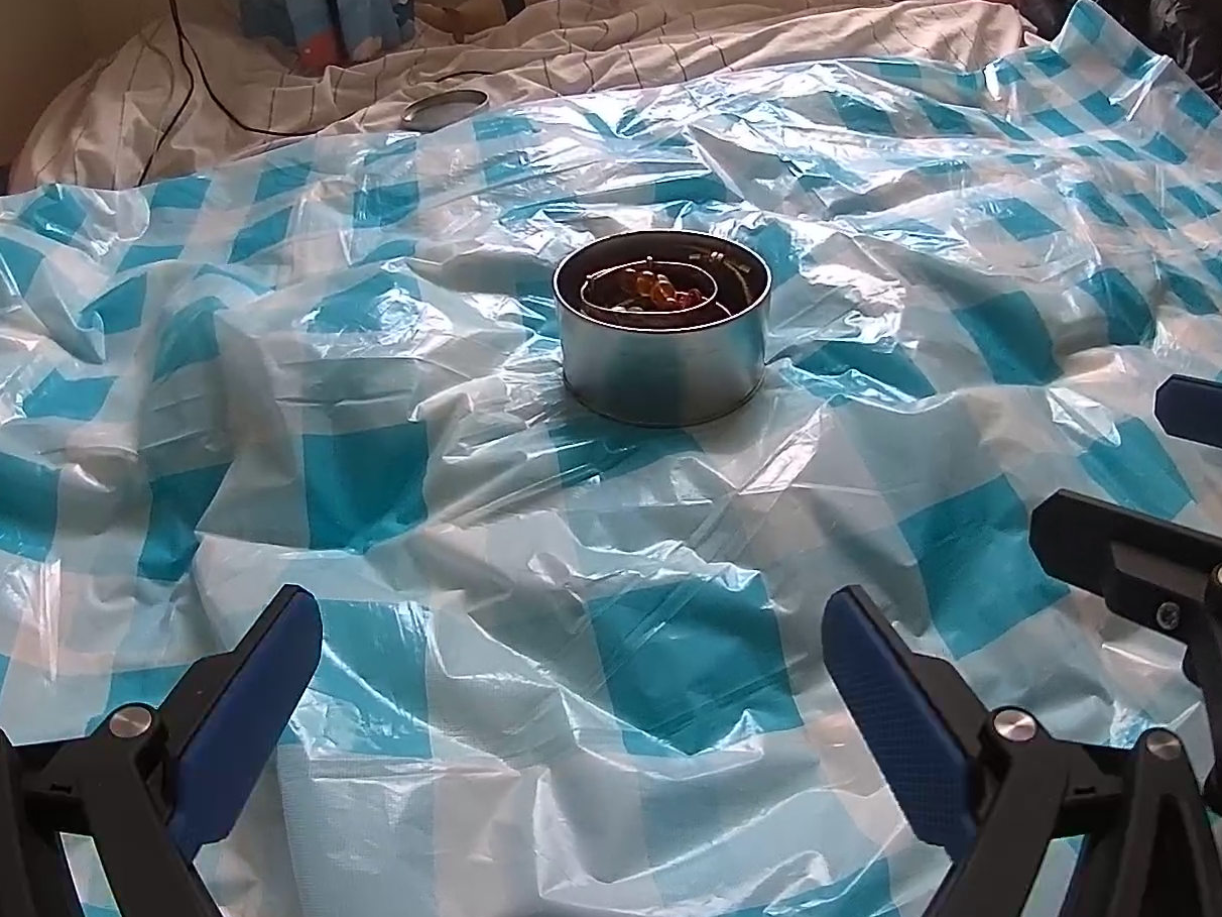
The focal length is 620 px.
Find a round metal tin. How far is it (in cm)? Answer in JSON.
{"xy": [661, 334], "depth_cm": 23.8}
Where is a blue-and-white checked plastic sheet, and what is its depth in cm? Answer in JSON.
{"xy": [473, 569], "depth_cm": 20.7}
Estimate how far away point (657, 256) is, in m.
0.312
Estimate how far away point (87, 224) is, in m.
0.411
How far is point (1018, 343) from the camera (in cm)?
26.7
